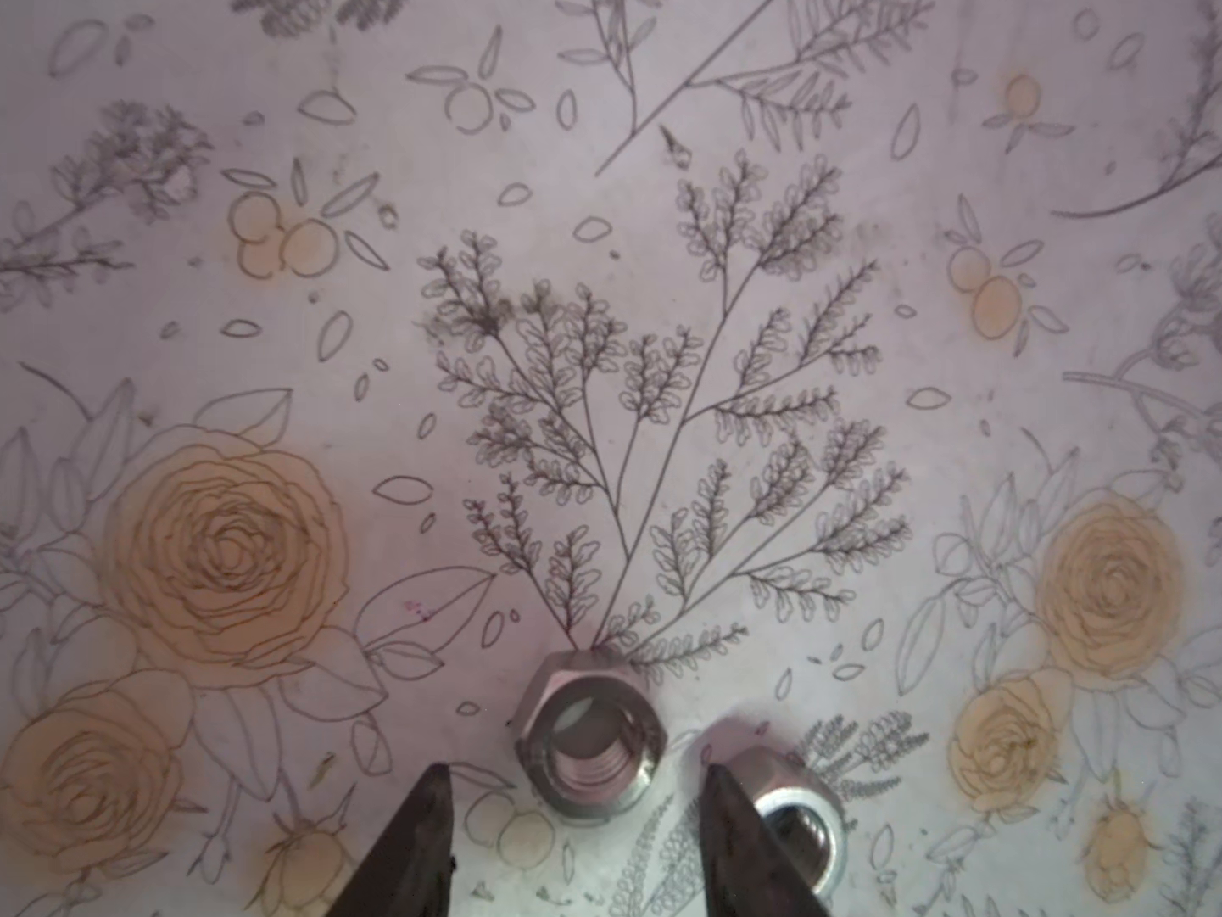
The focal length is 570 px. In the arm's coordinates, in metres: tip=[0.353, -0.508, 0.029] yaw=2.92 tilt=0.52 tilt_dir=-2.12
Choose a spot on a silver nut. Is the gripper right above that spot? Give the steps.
Silver nut: pixel (590, 752)
Going straight down, the gripper lands at: (578, 763)
Error right in the image ~ 0.003 m
Error up in the image ~ 0.002 m
Image right, in the arm's axes = (cos(yaw), sin(yaw)) = (cos(2.92), sin(2.92)) = (-0.976, 0.220)
Image up, in the arm's axes = (-sin(yaw), cos(yaw)) = (-0.220, -0.976)
Move = error right * image right + error up * image up = 0.003 * (-0.976, 0.220) + 0.002 * (-0.220, -0.976) = (-0.003, -0.001) m
New position = tip + move = (0.353, -0.508) + (-0.003, -0.001) = (0.350, -0.509) m
Distance to move = sqrt((-0.003)**2 + (-0.001)**2) = 0.003 m
Lined up (within 0.02 m)? 0.003 < 0.02, so yes
